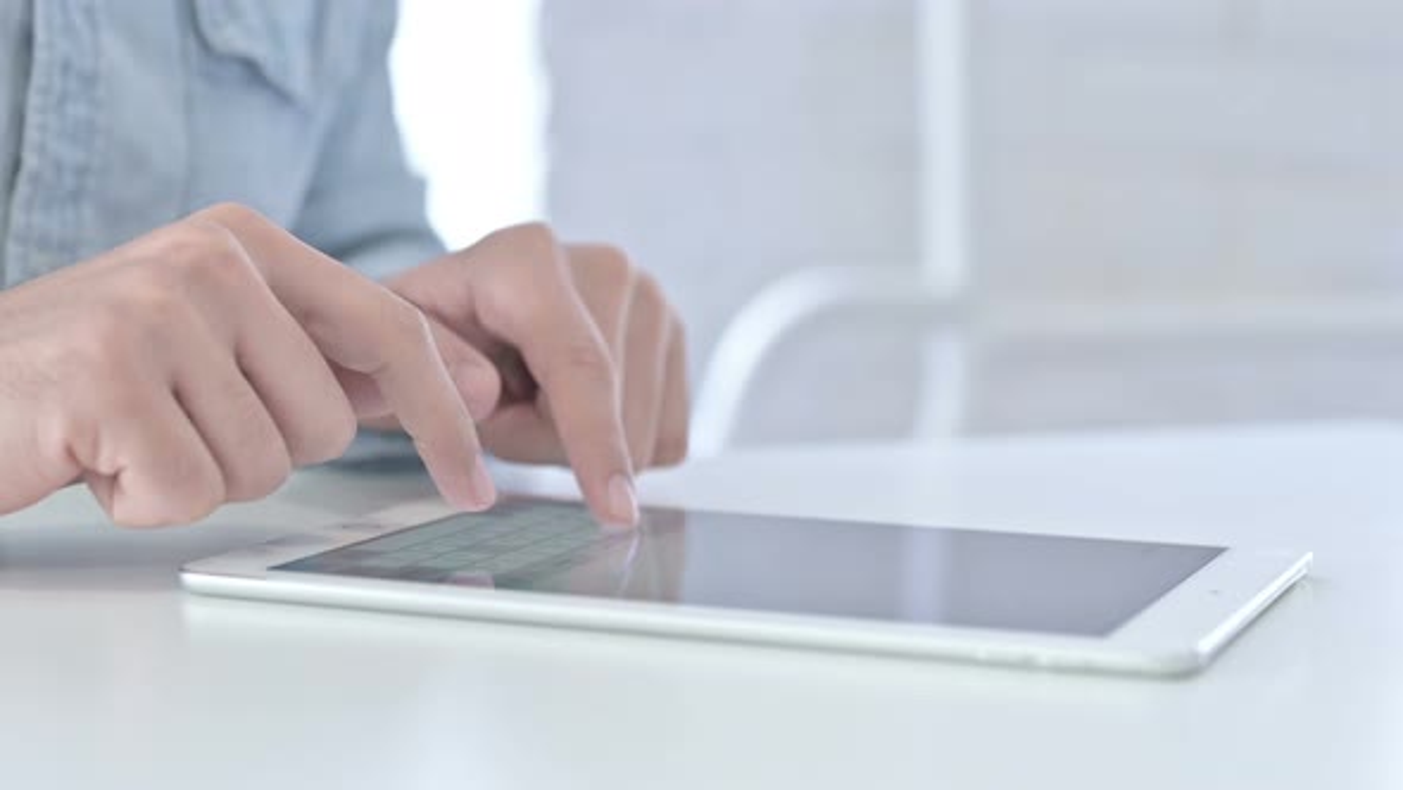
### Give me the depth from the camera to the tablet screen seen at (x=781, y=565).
~69.1 centimetres

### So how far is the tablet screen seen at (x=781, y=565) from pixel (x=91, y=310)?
~16.8 centimetres

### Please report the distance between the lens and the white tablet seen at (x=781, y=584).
~66.6 centimetres

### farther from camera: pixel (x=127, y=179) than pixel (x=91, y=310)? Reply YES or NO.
YES

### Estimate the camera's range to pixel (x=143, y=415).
~67.9 centimetres

